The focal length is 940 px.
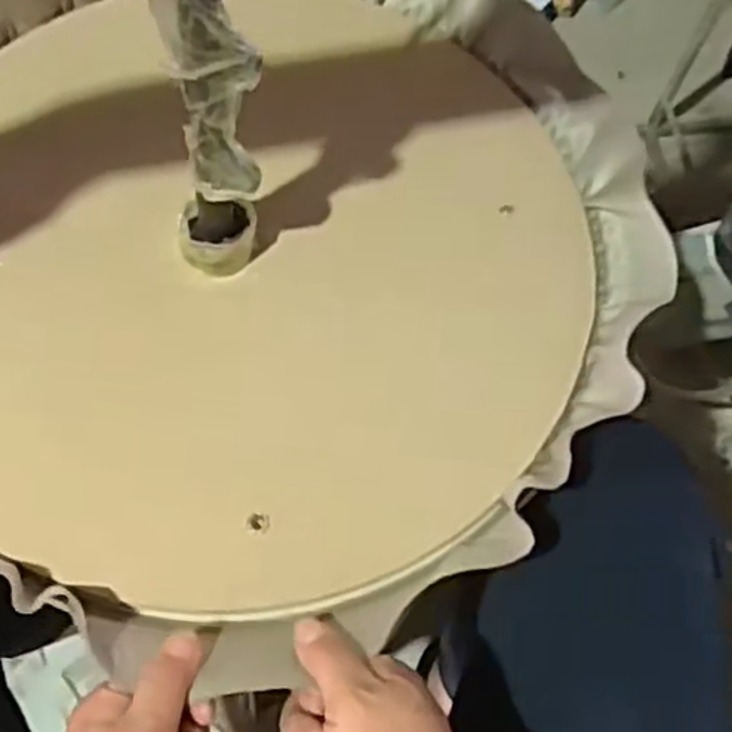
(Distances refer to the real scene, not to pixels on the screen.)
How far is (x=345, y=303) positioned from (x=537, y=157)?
169 millimetres

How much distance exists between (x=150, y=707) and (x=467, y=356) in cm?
28.2

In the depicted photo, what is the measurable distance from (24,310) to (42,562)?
0.541ft

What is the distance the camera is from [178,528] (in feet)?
1.723

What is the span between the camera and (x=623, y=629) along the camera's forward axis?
56.4cm

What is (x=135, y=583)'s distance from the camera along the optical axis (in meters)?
0.506

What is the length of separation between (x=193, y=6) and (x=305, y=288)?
0.221 metres

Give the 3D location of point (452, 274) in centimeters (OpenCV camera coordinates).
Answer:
(5.2, -5.7, 61.4)

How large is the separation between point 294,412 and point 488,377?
11.9 centimetres

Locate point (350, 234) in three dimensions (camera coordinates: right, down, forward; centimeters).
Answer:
(-1.3, -8.6, 62.7)

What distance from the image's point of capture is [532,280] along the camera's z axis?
61.2 centimetres

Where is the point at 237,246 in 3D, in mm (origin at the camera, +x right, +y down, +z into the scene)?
(-84, -75, 592)

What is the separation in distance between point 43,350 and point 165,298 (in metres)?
0.083

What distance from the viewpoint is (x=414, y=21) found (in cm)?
71.6

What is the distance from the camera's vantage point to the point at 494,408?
571mm

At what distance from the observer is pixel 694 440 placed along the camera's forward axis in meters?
1.245

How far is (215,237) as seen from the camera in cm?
58.3

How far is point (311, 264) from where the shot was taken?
0.615 m
